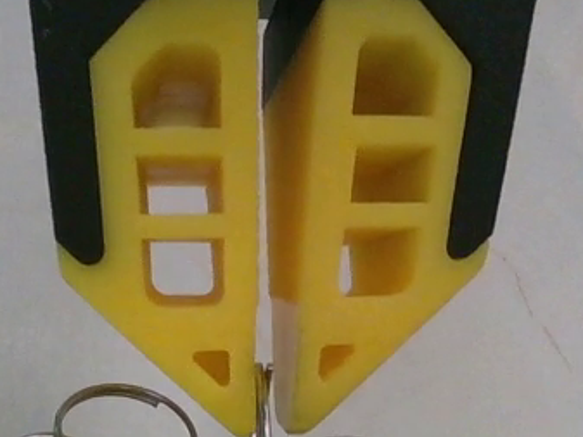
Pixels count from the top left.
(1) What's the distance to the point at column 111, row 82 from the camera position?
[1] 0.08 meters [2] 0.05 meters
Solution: 1
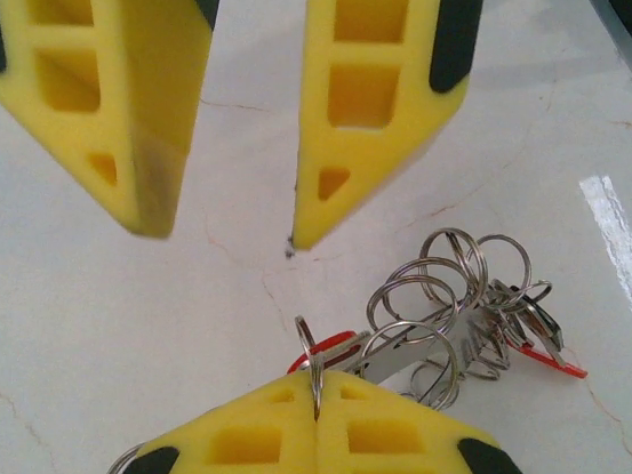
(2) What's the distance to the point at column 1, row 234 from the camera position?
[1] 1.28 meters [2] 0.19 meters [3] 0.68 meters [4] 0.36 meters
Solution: 4
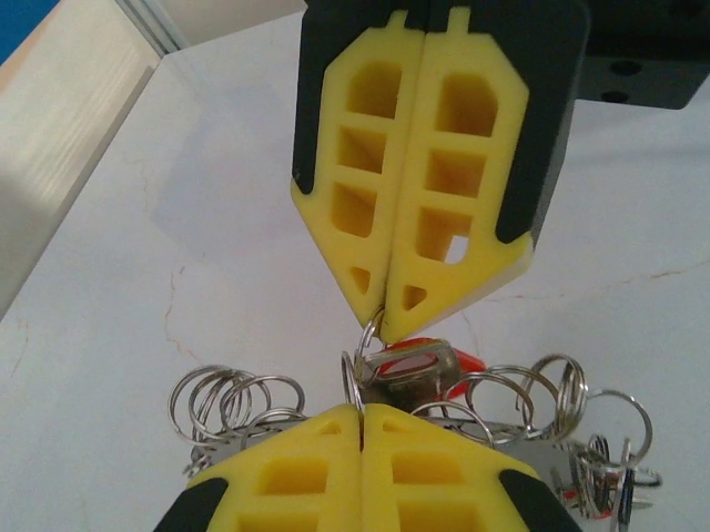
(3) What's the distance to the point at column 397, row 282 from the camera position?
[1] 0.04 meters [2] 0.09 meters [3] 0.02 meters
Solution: 2
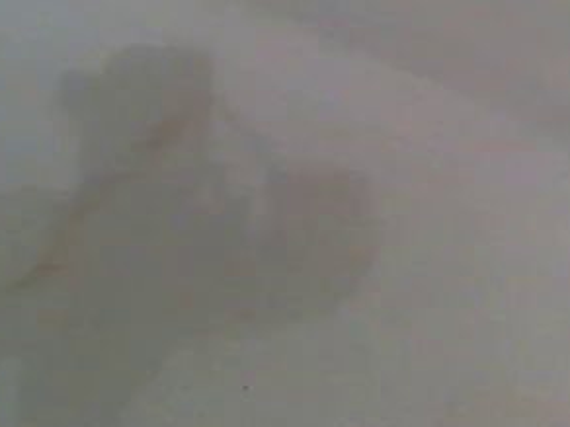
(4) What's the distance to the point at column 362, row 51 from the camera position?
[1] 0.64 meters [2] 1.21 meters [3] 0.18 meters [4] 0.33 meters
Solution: 3
